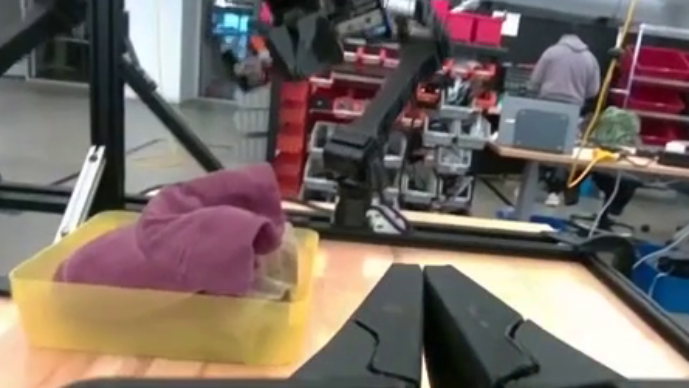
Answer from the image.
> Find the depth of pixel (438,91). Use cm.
207.2 cm.
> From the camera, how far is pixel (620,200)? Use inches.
107.8 in.
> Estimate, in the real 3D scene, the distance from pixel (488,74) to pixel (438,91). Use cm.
22.4 cm.
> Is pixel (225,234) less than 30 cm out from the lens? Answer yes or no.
No.
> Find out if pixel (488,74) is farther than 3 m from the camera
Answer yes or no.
No.
